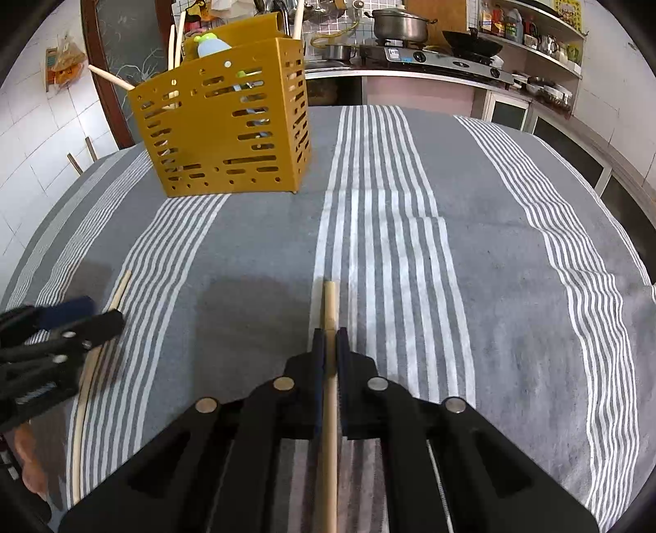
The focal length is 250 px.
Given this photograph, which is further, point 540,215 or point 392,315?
point 540,215

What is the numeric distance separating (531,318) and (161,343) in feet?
0.74

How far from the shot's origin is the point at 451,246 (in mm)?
153

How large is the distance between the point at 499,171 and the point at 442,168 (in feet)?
0.24

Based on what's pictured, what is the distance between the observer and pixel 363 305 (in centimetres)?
13.5

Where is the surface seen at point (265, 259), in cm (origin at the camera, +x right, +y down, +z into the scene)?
(-4.1, -0.6, 15.9)

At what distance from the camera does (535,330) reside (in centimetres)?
11.0

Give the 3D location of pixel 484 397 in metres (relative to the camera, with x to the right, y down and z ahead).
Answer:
(0.077, 0.064, 0.096)

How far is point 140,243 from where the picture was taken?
0.18 metres

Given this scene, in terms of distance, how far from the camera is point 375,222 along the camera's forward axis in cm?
17.2

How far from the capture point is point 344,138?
0.860 feet

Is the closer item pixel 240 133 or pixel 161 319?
pixel 161 319

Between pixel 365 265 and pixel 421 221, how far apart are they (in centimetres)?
5.8

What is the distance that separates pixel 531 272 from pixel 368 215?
12.6 centimetres

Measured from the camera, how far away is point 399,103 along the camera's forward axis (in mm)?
825

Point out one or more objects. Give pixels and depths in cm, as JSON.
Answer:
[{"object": "yellow slotted utensil holder", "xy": [230, 131], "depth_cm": 16.6}, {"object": "kitchen counter", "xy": [431, 70], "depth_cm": 70.3}]

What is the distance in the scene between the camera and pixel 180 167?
0.19 metres

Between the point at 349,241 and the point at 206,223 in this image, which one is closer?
the point at 349,241
